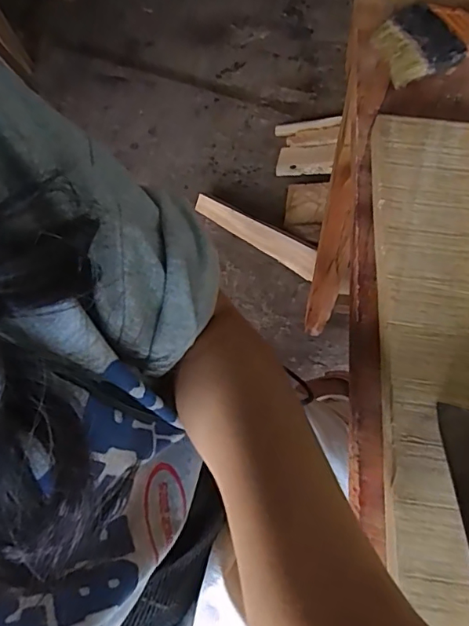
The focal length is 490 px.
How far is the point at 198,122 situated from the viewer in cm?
144.1

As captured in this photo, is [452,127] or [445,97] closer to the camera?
[452,127]

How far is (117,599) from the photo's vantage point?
320 mm

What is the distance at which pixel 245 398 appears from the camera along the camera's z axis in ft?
0.780

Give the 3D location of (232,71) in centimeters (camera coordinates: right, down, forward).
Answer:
(-0.5, -76.2, 147.2)

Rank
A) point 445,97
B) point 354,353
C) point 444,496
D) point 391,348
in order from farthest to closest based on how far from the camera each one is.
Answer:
point 445,97, point 354,353, point 391,348, point 444,496

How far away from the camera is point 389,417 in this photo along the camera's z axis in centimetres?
23.3

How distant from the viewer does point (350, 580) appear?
0.153 meters

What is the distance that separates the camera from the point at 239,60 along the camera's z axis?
1497 mm

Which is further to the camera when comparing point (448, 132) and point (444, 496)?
point (448, 132)

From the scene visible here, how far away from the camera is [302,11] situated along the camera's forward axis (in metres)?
1.528

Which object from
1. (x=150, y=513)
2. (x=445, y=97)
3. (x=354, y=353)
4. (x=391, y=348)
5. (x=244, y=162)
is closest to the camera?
(x=391, y=348)

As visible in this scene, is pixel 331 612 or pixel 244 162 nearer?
pixel 331 612

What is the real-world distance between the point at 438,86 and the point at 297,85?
1.250 meters

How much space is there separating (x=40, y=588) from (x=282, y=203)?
3.640 ft

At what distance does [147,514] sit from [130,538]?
0.019 m

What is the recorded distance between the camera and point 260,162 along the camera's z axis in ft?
4.396

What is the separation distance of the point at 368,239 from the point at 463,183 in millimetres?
63

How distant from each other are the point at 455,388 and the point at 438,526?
0.061 m

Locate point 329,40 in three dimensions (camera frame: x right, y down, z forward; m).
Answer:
(0.302, -0.874, 1.457)

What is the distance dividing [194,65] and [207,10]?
0.696 ft

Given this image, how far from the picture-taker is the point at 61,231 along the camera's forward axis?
19.5 cm

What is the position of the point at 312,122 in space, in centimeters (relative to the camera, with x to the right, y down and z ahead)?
(21.9, -53.6, 130.3)
